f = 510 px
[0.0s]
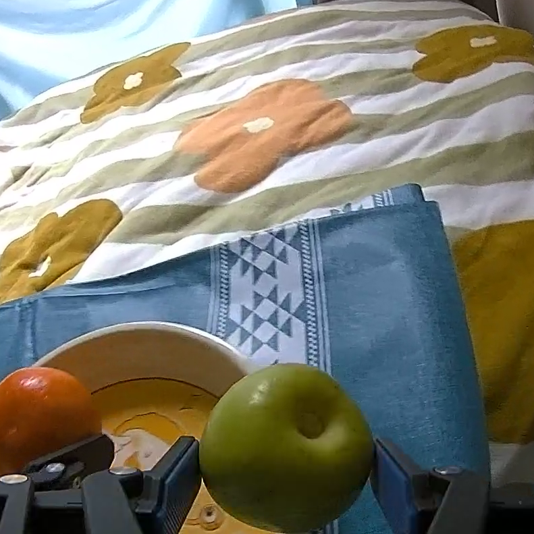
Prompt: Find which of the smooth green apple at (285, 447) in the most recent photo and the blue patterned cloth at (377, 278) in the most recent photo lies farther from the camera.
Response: The blue patterned cloth.

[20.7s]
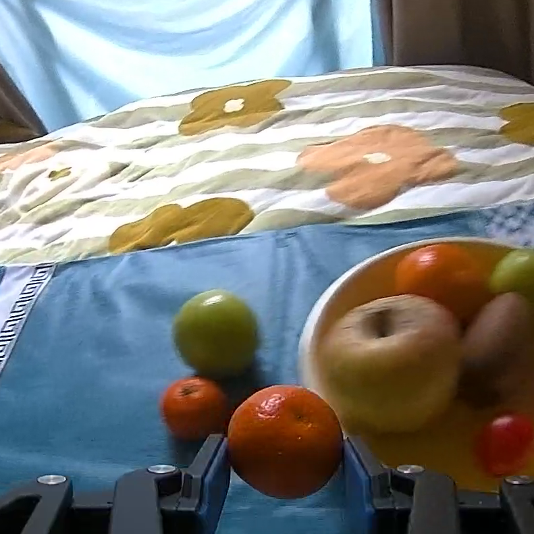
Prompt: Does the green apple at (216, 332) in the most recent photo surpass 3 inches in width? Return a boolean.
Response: False

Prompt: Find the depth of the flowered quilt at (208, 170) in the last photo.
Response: Around 37.6 inches.

